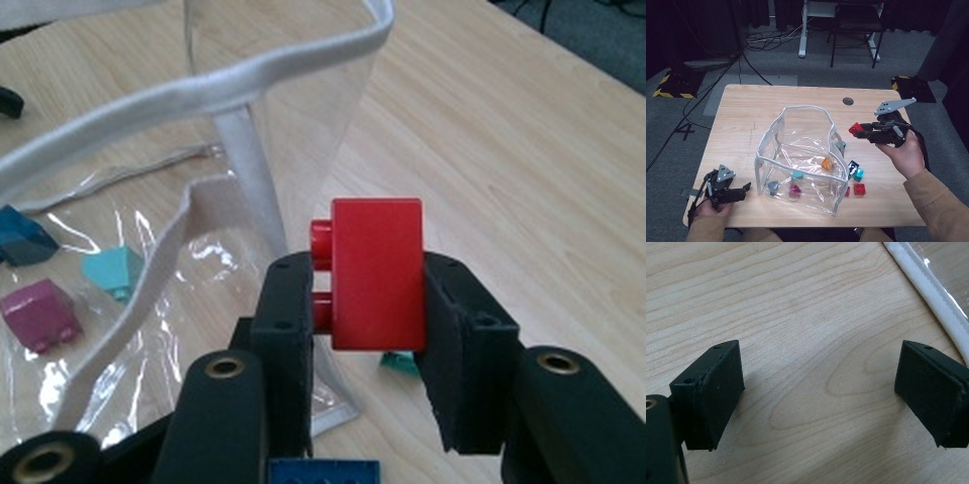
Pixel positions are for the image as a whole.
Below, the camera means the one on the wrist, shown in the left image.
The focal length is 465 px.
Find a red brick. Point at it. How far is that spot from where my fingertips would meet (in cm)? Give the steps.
Where the fingertips would meet: at (360, 283), depth ≈ 11.2 cm
Red brick: at (375, 273), depth ≈ 9.7 cm
Ahead = object depth − fingertip depth = 9.7 − 11.2 = -1.5 cm
Right of the fingertips ≈ 0.2 cm
Down from the fingertips ≈ -0.3 cm
Distance = √(ahead² + right² + down²) = √((-1.5)² + 0.2² + (-0.3)²) = 1.5 cm
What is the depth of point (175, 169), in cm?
37.6
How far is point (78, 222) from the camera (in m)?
0.352
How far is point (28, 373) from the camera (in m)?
0.294
